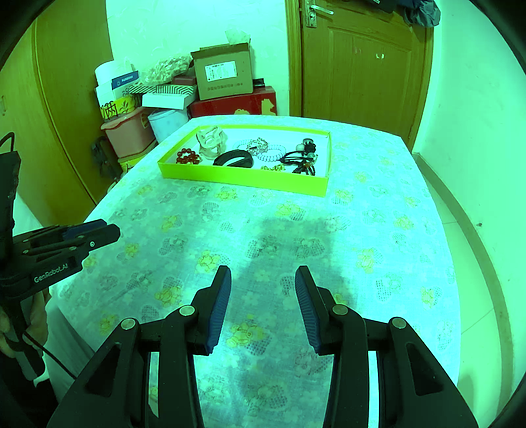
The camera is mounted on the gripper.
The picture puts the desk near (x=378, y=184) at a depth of 28.0 cm.
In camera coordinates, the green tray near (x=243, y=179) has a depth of 28.3 cm.
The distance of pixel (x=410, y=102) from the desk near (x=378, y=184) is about 115.4 cm.
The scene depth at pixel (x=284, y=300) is 17.8 cm.
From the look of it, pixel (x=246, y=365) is 13.9 cm from the camera.
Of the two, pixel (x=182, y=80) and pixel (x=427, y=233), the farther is pixel (x=182, y=80).
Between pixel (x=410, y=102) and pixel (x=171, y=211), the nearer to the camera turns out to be pixel (x=171, y=211).
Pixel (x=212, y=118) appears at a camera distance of 51.7 cm.
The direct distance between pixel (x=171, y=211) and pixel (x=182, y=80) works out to 73.2 cm.
